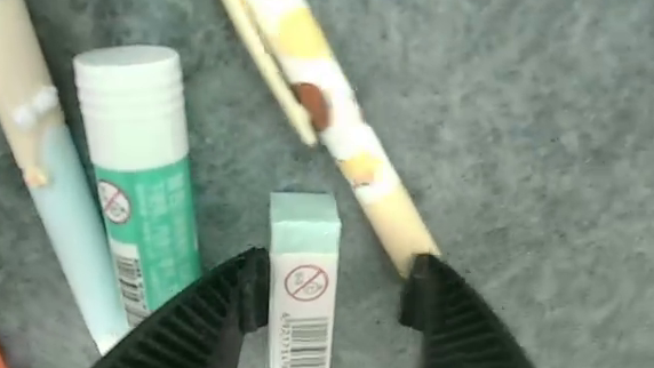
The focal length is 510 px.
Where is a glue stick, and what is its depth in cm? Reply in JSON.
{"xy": [140, 182], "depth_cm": 9.8}
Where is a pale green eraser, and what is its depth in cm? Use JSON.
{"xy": [303, 308], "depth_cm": 11.9}
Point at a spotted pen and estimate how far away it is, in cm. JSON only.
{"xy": [312, 101], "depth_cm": 10.1}
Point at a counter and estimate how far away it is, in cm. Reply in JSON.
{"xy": [529, 78], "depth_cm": 10.6}
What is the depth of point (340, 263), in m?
0.127
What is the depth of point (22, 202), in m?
0.121
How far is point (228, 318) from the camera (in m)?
0.103
